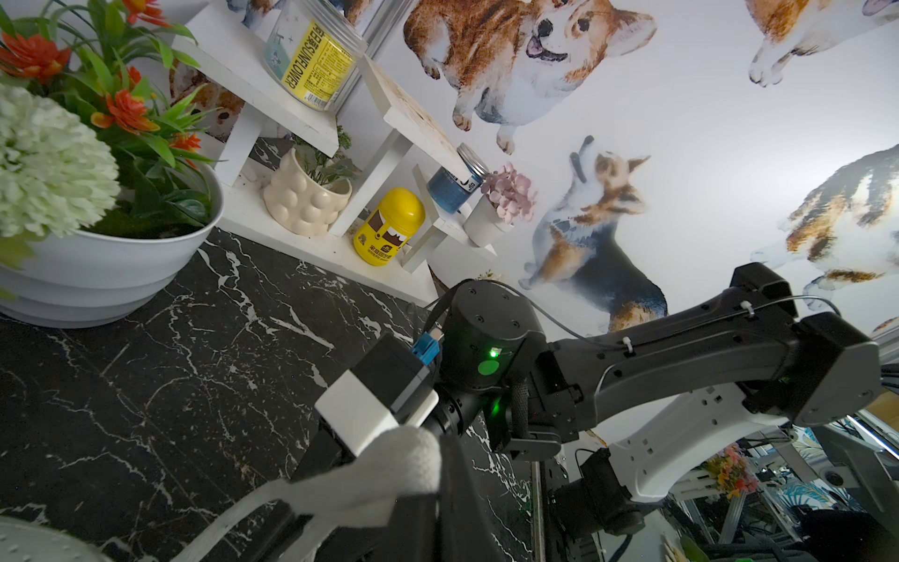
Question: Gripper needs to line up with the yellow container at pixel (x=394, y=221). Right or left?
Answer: Left

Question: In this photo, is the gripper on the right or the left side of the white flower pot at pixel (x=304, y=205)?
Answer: Right

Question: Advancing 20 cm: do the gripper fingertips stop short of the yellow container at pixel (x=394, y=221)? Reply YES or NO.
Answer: YES

